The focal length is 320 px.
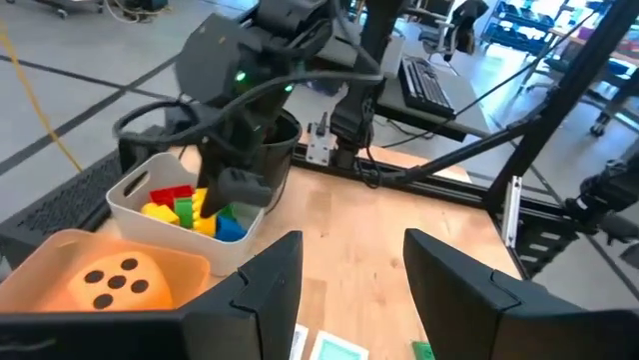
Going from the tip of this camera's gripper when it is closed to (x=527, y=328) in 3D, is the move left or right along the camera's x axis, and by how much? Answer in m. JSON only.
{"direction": "right", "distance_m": 0.022}

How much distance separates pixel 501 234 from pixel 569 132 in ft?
14.422

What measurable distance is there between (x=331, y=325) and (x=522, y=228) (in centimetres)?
58.2

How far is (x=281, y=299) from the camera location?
75 mm

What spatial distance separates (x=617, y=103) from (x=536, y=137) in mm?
4408

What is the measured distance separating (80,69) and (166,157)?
109.35 inches

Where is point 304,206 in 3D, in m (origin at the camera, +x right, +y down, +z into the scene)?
(-0.034, 0.044, 0.616)

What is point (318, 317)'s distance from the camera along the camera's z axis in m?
0.441

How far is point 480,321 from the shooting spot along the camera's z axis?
62mm

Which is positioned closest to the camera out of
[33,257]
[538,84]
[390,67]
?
[33,257]

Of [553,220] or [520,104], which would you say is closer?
[553,220]

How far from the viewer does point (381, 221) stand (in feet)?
2.082

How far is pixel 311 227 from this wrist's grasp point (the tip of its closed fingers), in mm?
471

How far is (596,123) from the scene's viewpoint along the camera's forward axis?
3973mm

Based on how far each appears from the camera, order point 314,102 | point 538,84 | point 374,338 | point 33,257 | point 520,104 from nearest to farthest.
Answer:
1. point 33,257
2. point 374,338
3. point 314,102
4. point 520,104
5. point 538,84

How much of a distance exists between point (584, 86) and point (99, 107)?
2620 millimetres

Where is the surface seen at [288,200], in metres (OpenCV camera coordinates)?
(-0.065, 0.033, 0.618)

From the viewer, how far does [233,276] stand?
0.072 metres

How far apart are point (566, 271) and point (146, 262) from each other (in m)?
2.440

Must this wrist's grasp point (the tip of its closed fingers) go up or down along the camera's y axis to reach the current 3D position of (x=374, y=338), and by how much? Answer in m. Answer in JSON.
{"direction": "down", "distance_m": 0.190}

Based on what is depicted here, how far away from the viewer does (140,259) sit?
35.4 centimetres

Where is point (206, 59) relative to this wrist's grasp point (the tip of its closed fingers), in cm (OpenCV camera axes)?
(-11.0, -12.6, 16.8)

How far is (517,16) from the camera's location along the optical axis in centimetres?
428.3

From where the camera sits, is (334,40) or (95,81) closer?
(334,40)

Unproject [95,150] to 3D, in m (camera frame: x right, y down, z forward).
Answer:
(-1.318, -0.191, 1.863)

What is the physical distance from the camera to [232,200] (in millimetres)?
328

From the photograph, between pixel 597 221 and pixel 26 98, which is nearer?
pixel 597 221
